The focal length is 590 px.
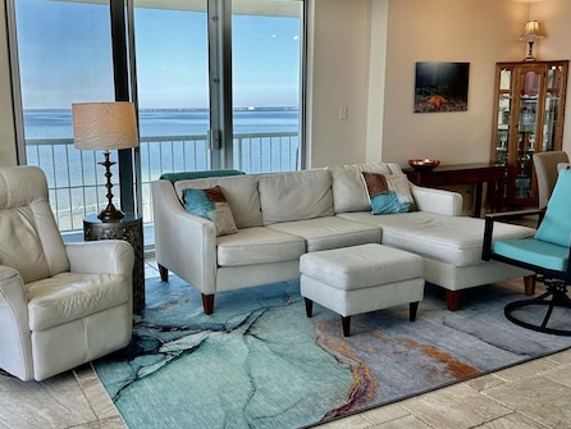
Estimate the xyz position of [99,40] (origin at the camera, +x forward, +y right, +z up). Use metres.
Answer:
(5.02, -1.62, 1.52)

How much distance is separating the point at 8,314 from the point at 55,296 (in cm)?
23

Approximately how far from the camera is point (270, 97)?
19.7 feet

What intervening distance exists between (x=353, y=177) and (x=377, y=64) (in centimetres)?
188

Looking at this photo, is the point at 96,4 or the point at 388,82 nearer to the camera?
the point at 96,4

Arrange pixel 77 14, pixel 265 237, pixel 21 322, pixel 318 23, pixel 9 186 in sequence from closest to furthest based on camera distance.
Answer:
pixel 21 322 < pixel 9 186 < pixel 265 237 < pixel 77 14 < pixel 318 23

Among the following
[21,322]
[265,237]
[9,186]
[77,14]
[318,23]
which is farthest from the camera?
[318,23]

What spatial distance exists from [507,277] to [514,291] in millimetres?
337

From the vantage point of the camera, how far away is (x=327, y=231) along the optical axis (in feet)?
14.2

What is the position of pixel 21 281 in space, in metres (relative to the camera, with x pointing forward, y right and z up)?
(2.77, -1.29, -0.32)

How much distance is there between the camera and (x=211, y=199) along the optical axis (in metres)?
4.19

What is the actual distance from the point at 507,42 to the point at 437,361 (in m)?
5.11

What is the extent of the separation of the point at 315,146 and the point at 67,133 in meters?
2.49

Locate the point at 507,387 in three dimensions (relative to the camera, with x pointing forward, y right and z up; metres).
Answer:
(2.98, 1.08, -0.85)

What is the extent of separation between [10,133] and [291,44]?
9.53 ft

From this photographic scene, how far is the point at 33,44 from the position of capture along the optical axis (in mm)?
4768

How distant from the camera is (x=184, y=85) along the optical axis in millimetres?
5541

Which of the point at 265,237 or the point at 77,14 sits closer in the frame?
the point at 265,237

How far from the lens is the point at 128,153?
204 inches

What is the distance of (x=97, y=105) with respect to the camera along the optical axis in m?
3.62

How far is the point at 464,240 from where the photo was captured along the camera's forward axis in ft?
13.0

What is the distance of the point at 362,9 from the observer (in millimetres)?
6258

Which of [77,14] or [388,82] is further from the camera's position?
[388,82]
